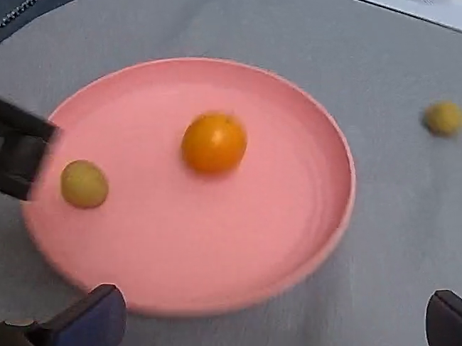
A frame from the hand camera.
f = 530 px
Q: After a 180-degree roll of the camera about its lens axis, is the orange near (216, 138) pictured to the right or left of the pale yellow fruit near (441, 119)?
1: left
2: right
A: 2
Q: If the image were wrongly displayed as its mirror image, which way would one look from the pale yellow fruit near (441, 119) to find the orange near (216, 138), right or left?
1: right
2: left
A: 1
